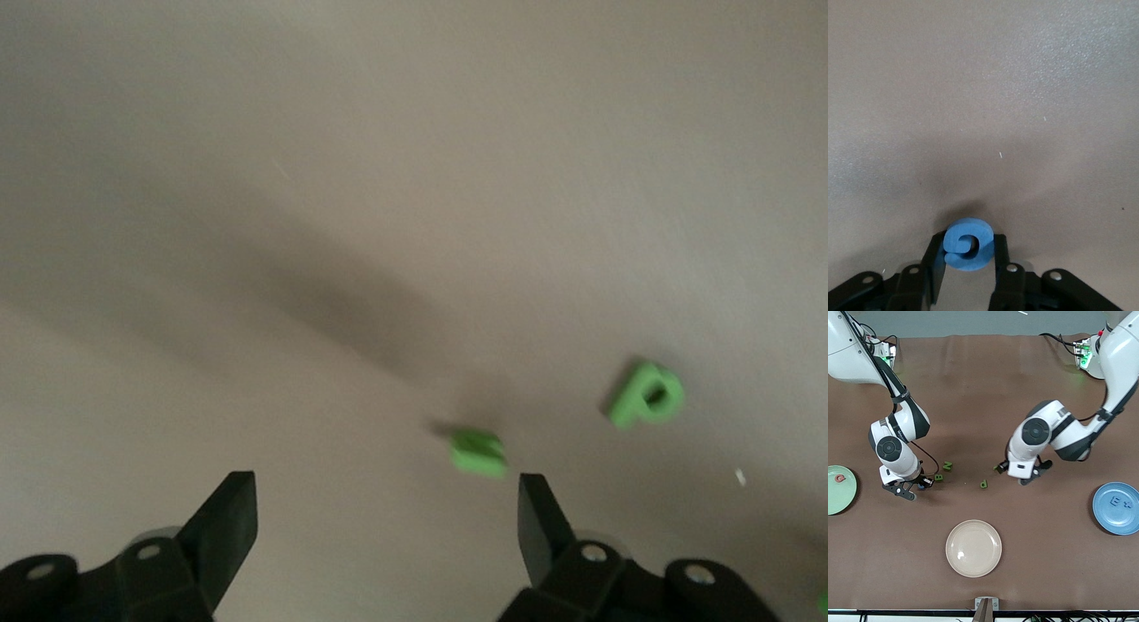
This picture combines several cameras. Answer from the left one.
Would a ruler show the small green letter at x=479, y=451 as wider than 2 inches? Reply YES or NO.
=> NO
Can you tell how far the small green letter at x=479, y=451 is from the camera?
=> 9.0 inches
